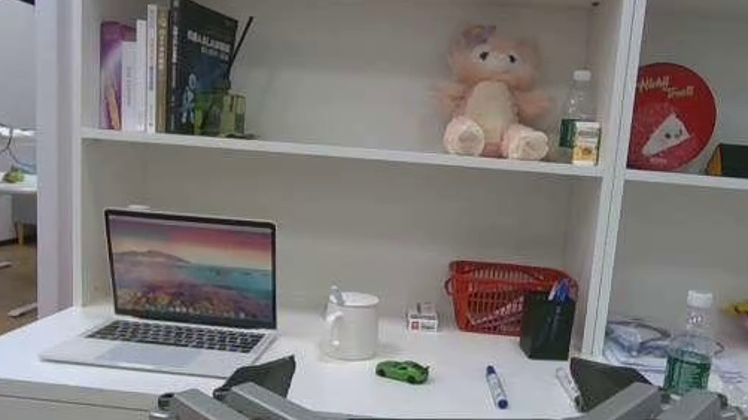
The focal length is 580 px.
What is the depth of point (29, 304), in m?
3.44
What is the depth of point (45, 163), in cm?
133.2
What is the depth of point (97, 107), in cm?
112.1
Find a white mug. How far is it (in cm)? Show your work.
Position in the image: (352, 325)
Edge pixels: (327, 325), (378, 326)
Size in the image = sqrt((378 - 327)^2 + (326 - 325)^2) = 51 px
Real size: about 8.4 cm
Distance from the camera = focal length * real size / size in the image = 580 * 8.4 / 51 = 95.5 cm
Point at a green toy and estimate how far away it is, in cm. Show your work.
Position in the image: (403, 371)
Edge pixels: (376, 365), (428, 376)
Size in the image = sqrt((428 - 376)^2 + (376 - 365)^2) = 53 px
Real size: about 8.5 cm
Distance from the camera = focal length * real size / size in the image = 580 * 8.5 / 53 = 93.0 cm
